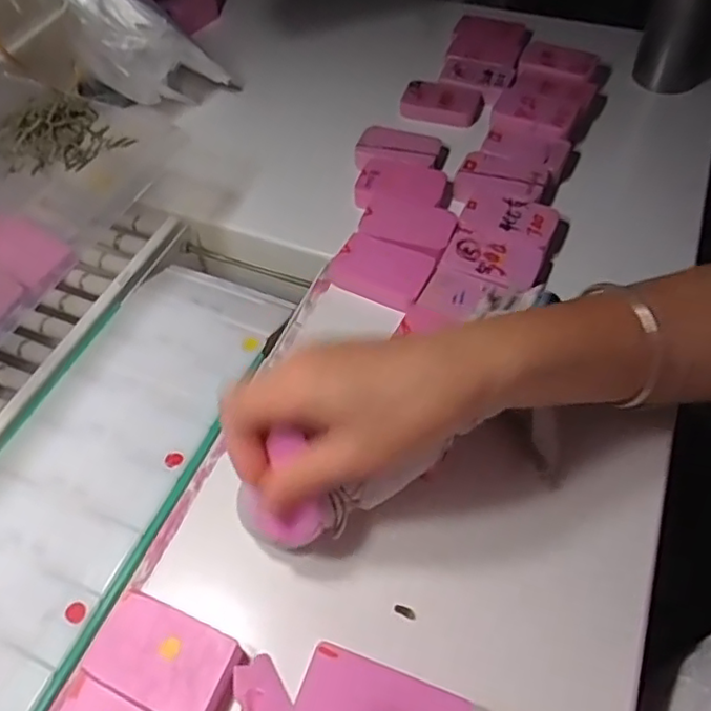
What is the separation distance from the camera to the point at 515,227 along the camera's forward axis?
0.499 meters

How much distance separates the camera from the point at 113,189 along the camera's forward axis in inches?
21.64

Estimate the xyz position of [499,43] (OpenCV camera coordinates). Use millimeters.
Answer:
(149, -323, 664)

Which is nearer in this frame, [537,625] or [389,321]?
[537,625]

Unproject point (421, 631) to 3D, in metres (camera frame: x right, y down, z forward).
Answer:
(0.034, 0.144, 0.352)

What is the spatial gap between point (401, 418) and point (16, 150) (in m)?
0.313

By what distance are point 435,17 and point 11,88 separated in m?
0.480

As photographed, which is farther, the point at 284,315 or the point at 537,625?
the point at 284,315

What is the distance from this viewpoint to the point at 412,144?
0.565 metres

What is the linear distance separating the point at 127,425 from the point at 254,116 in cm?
36.4

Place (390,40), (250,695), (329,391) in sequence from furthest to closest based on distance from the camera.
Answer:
(390,40)
(329,391)
(250,695)

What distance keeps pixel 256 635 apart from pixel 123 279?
279 mm

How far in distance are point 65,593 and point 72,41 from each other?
442mm

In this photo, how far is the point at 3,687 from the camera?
0.330 m

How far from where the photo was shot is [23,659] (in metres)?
0.338

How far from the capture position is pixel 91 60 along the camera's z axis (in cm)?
54.9

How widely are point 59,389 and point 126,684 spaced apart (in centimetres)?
19.7

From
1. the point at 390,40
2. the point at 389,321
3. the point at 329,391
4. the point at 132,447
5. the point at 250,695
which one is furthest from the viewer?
the point at 390,40

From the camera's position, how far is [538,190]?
0.522 m

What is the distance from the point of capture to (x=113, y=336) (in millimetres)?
456

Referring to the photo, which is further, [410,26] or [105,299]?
[410,26]

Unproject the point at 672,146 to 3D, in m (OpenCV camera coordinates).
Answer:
(0.321, -0.213, 0.660)

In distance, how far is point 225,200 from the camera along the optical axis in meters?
0.556
